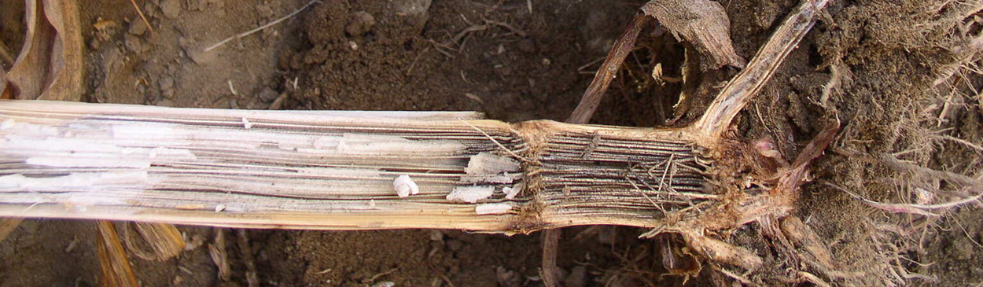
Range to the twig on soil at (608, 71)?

16.2 centimetres.

